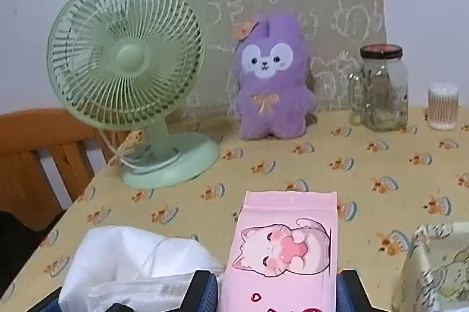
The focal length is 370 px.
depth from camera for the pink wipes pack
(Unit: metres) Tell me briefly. Around 0.120 meters.
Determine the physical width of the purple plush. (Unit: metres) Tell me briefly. It's about 0.119 meters across.
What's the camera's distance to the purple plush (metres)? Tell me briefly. Somewhere near 0.597 meters.
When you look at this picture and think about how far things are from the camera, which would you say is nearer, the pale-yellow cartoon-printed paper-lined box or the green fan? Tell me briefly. Pretty sure it's the pale-yellow cartoon-printed paper-lined box.
